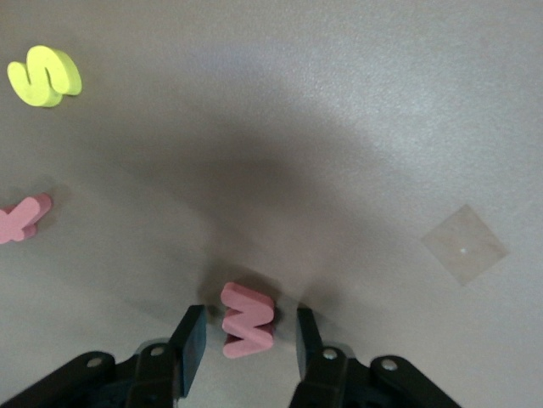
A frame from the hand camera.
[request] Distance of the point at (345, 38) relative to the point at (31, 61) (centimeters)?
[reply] 12.3 centimeters
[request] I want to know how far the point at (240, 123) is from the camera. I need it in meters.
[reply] 0.136 meters
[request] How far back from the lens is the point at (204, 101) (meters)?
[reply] 0.135 meters
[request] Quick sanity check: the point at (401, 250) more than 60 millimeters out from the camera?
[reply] yes
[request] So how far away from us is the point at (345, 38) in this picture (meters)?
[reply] 0.125 meters
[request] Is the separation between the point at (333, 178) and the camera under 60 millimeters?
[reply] no
